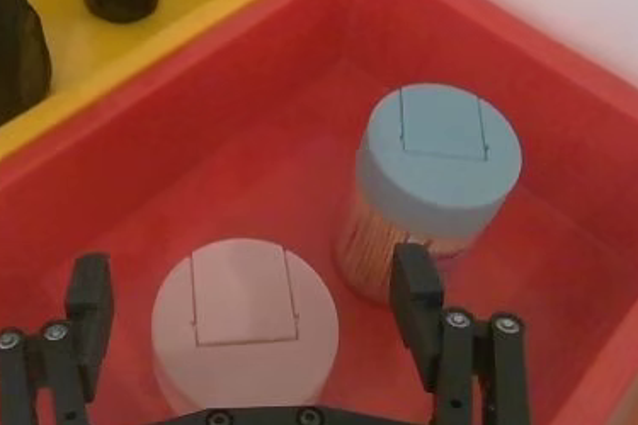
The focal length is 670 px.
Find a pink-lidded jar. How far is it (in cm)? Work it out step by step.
Position in the image: (240, 342)
Edges: (152, 329), (336, 316)
Apparent span = sqrt((336 - 152)^2 + (329 - 316)^2) = 184 px
Real span: about 4.7 cm
Depth = focal length * real span / apparent span = 670 * 4.7 / 184 = 17.1 cm
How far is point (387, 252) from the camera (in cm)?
22.4
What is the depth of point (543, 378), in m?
0.243
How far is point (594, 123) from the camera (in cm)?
24.8
